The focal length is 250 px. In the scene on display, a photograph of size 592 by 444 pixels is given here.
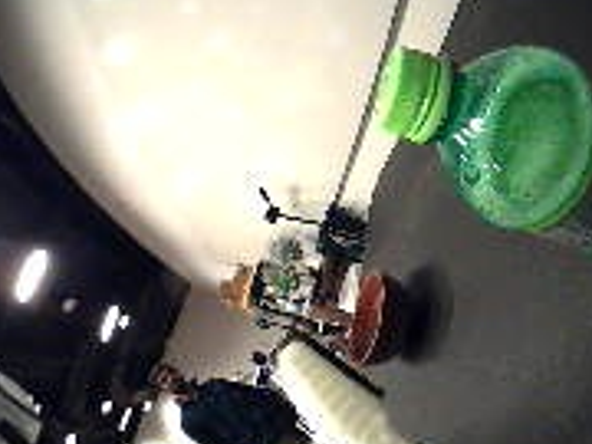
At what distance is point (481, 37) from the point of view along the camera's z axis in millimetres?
343

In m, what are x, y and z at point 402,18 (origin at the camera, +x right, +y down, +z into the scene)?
(0.309, -0.570, 0.549)

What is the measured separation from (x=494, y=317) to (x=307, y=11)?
83.7 centimetres

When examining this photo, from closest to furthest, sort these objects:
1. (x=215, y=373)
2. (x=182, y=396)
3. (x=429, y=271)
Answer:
(x=429, y=271), (x=182, y=396), (x=215, y=373)

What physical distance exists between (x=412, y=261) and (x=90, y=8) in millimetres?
1540

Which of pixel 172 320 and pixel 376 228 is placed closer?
pixel 376 228

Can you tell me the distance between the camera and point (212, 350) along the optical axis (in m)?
5.351

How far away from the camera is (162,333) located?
5.401 meters

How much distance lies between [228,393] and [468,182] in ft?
6.031

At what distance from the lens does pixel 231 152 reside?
51.05 inches

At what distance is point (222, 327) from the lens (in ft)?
18.355

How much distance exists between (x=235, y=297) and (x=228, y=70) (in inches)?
94.47

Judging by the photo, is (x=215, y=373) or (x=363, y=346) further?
(x=215, y=373)

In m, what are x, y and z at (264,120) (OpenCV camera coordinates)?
(-0.135, -0.437, 1.038)

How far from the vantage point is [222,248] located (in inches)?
107.30

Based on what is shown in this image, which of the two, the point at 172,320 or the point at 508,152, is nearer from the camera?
the point at 508,152

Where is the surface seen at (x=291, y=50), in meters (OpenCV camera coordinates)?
(-0.016, -0.563, 0.730)

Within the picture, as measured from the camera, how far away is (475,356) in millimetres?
248

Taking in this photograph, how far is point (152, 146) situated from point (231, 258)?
173.1cm

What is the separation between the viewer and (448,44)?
51.3 cm

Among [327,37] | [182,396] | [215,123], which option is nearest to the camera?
[327,37]

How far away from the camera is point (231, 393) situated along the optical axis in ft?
4.782

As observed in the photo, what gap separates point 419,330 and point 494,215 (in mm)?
420
